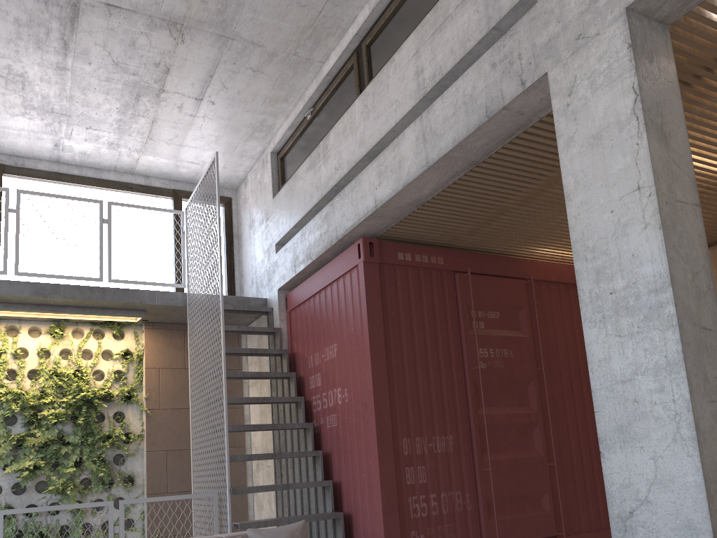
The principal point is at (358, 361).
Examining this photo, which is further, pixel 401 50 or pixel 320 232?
pixel 320 232

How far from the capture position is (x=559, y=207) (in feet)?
17.7

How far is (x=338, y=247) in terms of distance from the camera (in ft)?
19.6

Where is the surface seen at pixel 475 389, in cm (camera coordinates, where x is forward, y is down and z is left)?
(589, 27, -112)

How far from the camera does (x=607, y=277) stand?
10.1 ft

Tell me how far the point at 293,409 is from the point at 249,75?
349 centimetres

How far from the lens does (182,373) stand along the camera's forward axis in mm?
7669

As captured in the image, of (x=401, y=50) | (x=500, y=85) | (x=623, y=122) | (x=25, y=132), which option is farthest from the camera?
(x=25, y=132)

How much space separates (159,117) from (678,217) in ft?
19.0

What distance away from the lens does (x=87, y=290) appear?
6551mm

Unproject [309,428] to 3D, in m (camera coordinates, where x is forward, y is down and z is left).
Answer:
(6.33, 0.69, 0.50)

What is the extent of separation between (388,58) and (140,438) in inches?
198

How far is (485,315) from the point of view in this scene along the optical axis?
6.16 m

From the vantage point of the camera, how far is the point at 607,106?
310 cm

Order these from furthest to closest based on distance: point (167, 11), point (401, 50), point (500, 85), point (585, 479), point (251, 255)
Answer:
point (251, 255), point (585, 479), point (167, 11), point (401, 50), point (500, 85)

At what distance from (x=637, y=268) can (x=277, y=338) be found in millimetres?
4818

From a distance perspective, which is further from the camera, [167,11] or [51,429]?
[51,429]

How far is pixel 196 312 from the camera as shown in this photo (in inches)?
258

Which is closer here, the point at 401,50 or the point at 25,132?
the point at 401,50

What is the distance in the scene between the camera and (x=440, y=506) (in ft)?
18.1

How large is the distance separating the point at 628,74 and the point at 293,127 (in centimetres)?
468

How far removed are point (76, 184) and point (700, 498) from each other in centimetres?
764

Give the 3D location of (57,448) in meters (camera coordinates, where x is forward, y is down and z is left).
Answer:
(6.88, 0.98, 3.37)
